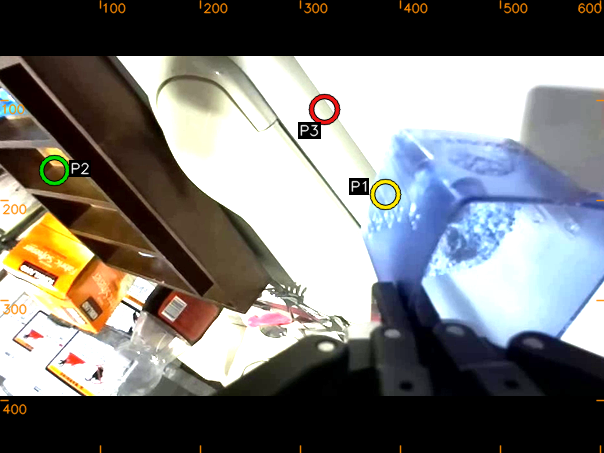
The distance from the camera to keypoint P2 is 57.0 centimeters.
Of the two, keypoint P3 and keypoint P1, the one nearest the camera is keypoint P1.
